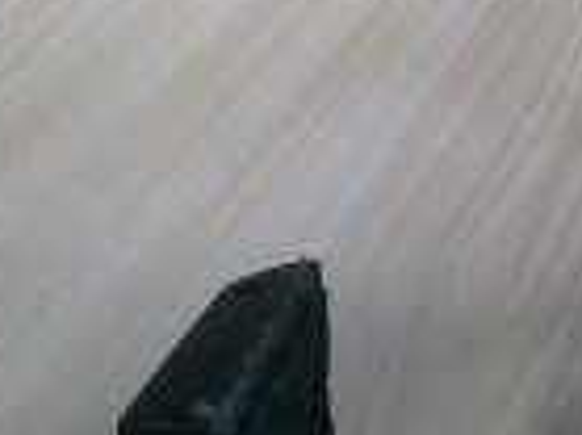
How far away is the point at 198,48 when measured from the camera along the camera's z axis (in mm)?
238

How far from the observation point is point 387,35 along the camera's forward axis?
24.0 centimetres

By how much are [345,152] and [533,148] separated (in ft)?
0.146

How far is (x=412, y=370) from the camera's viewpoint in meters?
0.173

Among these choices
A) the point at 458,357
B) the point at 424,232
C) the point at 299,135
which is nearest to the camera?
the point at 458,357

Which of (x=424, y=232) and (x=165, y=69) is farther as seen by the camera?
(x=165, y=69)

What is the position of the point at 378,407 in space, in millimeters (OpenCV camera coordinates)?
(17, 36, 169)

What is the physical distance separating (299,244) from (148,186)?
0.119ft

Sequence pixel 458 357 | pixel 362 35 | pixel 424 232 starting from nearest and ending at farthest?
1. pixel 458 357
2. pixel 424 232
3. pixel 362 35

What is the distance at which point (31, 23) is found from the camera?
24.5 cm

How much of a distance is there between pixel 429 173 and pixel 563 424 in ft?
0.225

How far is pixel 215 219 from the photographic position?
20.1 cm

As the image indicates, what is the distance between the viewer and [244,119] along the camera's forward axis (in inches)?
8.70

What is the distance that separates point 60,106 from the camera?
225mm

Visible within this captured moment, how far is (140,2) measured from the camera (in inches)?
9.87

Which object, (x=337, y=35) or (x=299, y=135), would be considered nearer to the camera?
(x=299, y=135)

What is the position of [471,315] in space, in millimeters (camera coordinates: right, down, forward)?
(36, 20, 181)

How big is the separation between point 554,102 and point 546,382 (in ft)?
0.269

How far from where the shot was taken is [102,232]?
20.0 centimetres

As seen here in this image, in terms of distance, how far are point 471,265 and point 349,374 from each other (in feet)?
0.120

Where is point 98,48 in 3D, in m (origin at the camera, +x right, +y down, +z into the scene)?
(-0.045, -0.041, 0.239)

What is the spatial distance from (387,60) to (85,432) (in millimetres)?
117

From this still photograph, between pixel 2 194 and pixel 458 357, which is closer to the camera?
pixel 458 357
